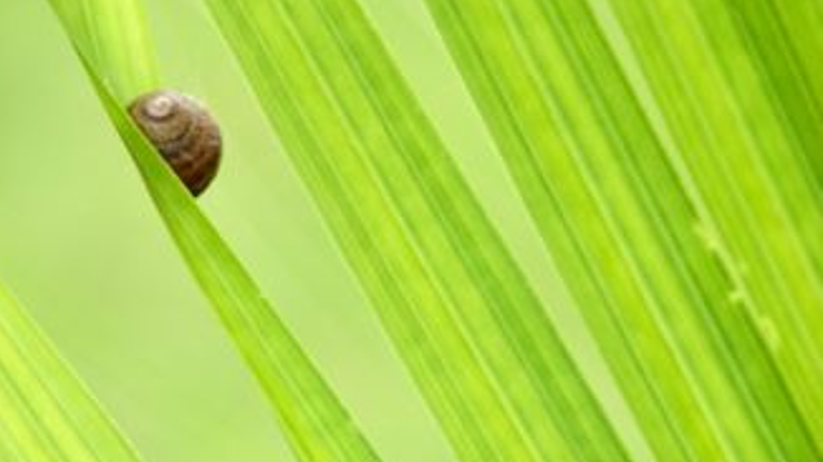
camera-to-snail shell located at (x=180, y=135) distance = 0.393 m
